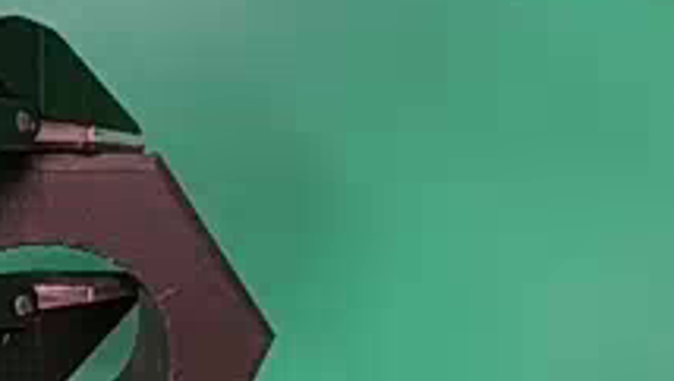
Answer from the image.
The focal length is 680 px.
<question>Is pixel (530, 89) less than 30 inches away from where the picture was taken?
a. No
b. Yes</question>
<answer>b</answer>
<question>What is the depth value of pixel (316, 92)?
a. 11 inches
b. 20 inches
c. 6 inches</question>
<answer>a</answer>
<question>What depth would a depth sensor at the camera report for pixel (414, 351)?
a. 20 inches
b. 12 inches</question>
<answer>b</answer>
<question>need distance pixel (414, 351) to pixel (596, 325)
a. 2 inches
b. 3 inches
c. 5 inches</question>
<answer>c</answer>
